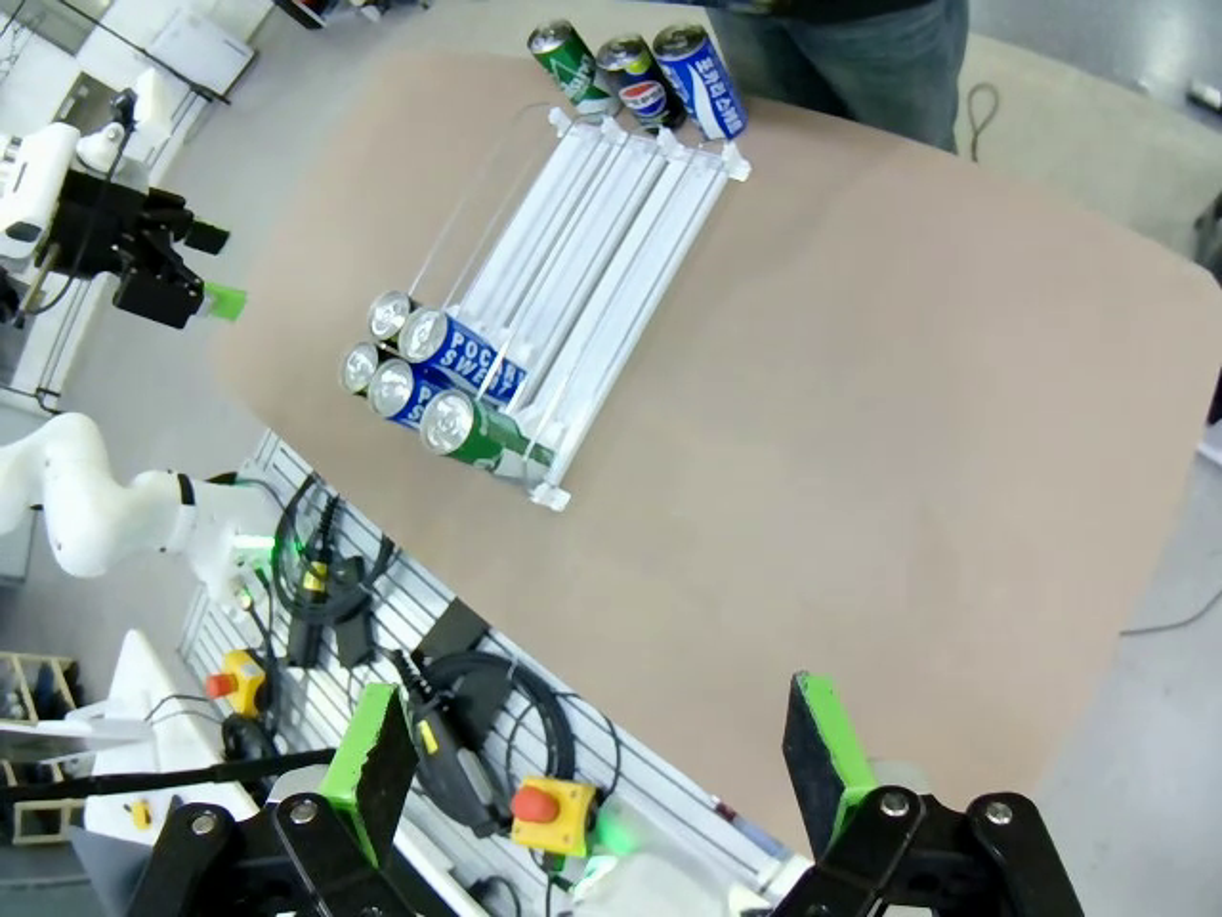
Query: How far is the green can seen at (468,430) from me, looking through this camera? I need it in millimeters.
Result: 522 millimeters.
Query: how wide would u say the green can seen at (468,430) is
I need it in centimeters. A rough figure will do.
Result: About 5 centimeters across.
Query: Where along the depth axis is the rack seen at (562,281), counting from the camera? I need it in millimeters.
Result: That's 680 millimeters.
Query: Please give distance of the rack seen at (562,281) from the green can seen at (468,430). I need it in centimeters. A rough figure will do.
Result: Straight line: 23 centimeters.
